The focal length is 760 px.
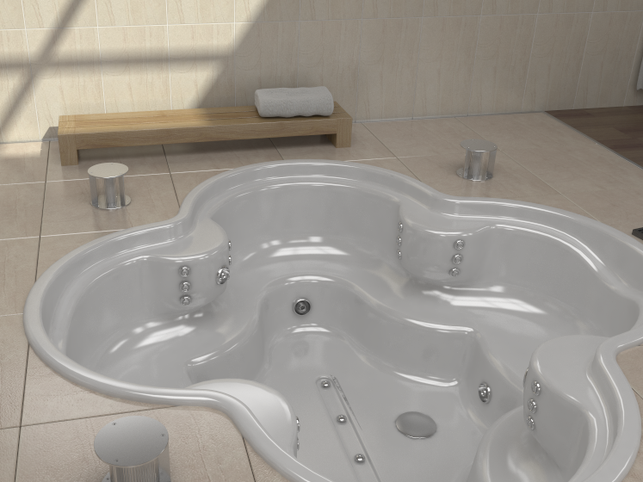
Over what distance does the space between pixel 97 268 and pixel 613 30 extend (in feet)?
9.61

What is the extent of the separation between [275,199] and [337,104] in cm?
66

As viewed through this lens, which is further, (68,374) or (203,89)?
(203,89)

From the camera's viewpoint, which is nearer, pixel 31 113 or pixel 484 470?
pixel 484 470

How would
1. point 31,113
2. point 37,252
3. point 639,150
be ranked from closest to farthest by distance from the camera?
point 37,252 < point 31,113 < point 639,150

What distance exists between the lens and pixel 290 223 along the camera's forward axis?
3.31 meters

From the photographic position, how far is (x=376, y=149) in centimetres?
349

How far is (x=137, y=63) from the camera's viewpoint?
134 inches

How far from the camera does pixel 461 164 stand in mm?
3354

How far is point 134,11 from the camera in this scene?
3.30m

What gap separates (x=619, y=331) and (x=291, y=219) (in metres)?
1.37

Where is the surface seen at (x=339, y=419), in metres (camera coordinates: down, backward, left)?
(0.65, -2.79, -0.06)

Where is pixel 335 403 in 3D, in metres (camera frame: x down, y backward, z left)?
(0.61, -2.89, -0.05)

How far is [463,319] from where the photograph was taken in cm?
297

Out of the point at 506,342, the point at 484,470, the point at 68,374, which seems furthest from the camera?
the point at 506,342

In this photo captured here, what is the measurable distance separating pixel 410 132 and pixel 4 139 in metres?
1.89

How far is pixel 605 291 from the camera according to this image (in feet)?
9.02

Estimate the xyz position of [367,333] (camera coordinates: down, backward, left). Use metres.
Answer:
(0.38, -3.12, -0.19)

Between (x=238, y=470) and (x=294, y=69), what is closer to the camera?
(x=238, y=470)

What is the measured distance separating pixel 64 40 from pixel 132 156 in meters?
0.58

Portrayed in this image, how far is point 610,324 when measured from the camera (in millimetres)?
2732

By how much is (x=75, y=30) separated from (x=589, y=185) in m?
2.27

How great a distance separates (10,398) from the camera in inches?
71.5
